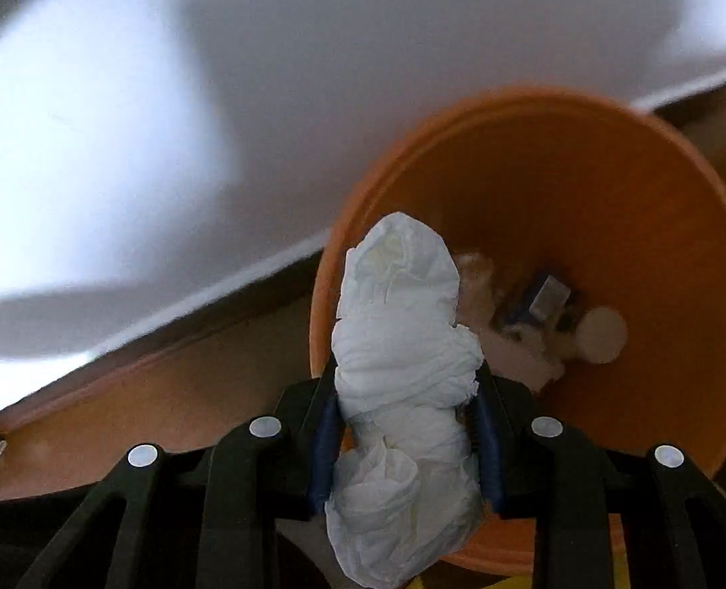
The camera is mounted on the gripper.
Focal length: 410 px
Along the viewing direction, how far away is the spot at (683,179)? 16.4 cm.
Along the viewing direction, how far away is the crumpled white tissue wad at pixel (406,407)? 9.2 cm.
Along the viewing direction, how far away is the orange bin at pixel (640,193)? 19.6 cm.
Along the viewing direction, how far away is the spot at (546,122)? 17.9 cm.
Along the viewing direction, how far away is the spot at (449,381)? 9.3 cm.
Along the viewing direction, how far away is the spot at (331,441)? 8.6 cm.
